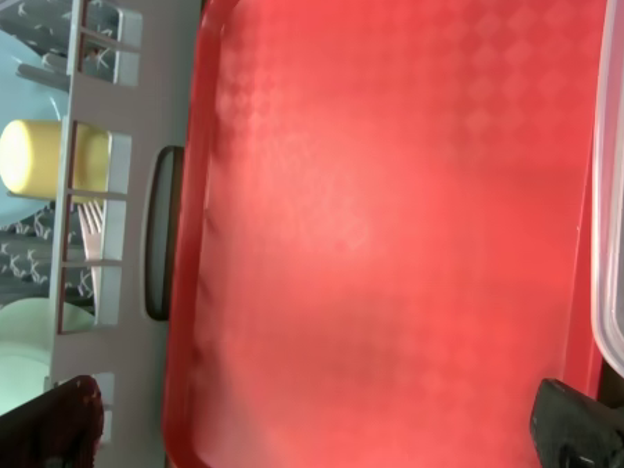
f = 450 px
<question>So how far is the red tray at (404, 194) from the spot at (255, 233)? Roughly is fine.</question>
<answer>12 cm</answer>
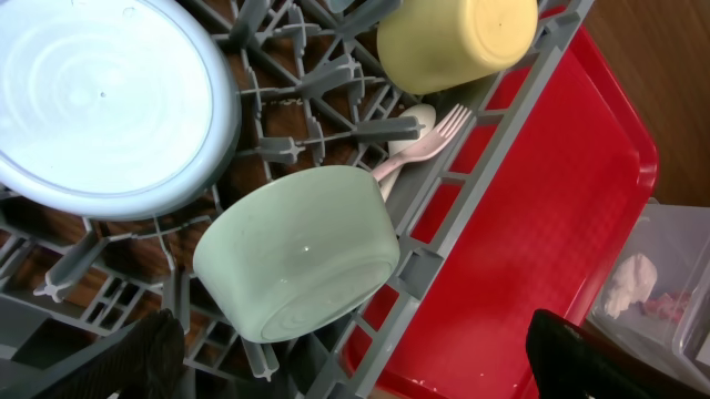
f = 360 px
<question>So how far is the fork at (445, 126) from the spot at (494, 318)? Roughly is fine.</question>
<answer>24 cm</answer>
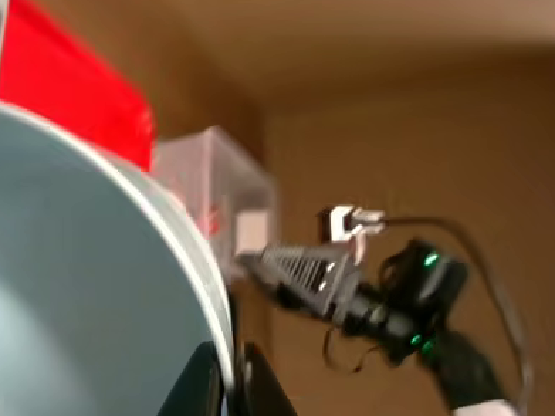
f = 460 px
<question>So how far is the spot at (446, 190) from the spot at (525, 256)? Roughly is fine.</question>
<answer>20 cm</answer>
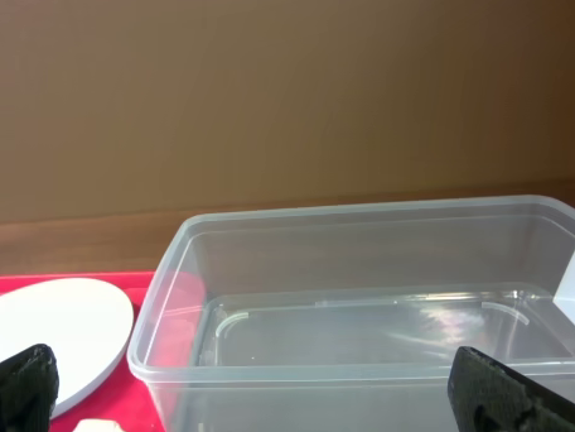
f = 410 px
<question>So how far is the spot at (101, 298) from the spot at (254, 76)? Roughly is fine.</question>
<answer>34 cm</answer>
